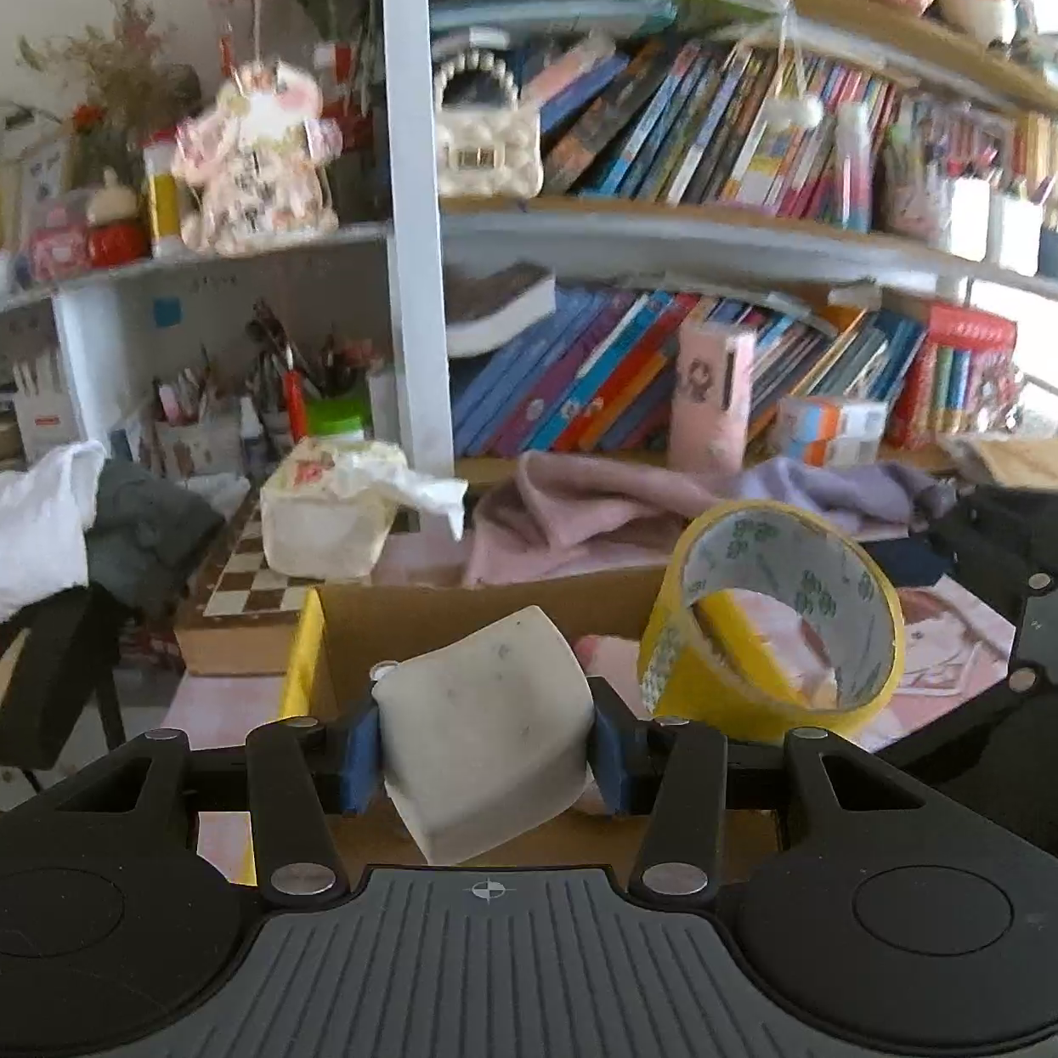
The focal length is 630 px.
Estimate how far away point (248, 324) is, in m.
0.79
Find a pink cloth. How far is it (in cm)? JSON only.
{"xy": [567, 515], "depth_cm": 55.5}
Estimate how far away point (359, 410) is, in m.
0.69
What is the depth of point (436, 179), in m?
0.49
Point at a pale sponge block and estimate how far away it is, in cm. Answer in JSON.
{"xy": [487, 722], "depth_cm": 12.0}
